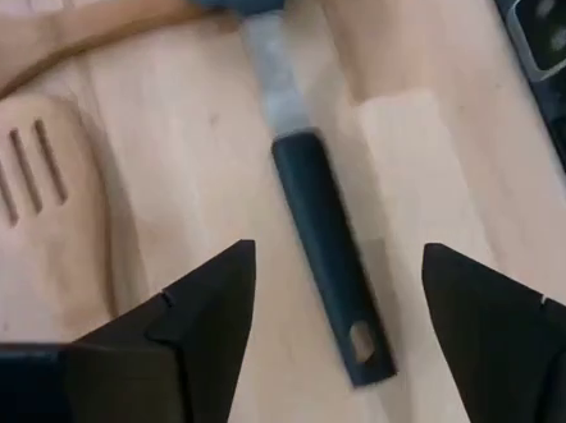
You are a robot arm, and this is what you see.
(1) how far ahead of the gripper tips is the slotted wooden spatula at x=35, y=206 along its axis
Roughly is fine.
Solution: 8 cm more.
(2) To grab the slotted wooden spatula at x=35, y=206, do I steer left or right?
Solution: Confirmed: left.
